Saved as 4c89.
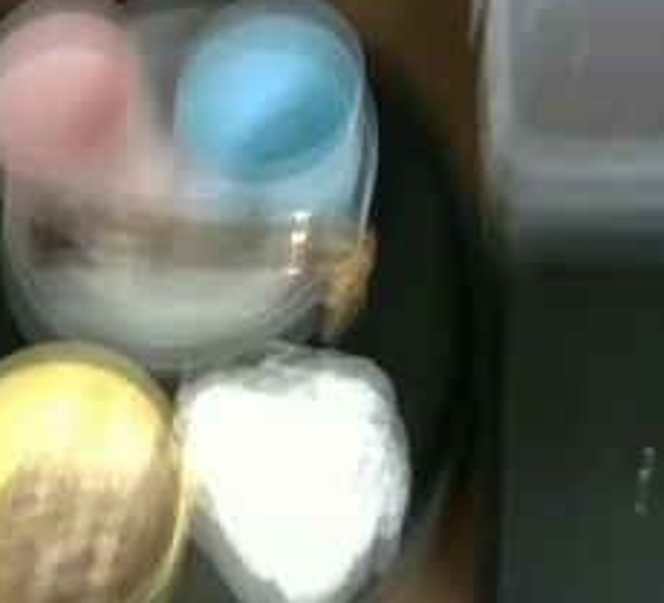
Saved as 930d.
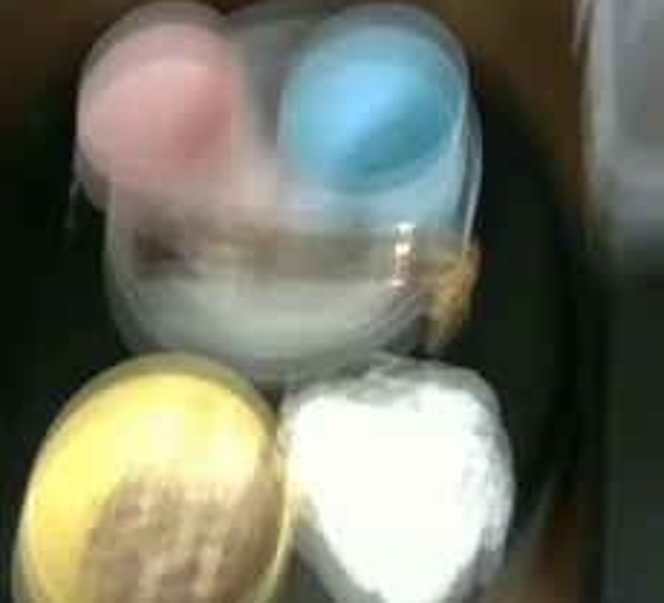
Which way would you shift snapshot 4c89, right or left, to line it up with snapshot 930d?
right
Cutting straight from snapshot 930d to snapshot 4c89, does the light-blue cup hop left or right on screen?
left
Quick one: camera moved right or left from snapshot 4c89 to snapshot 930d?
left
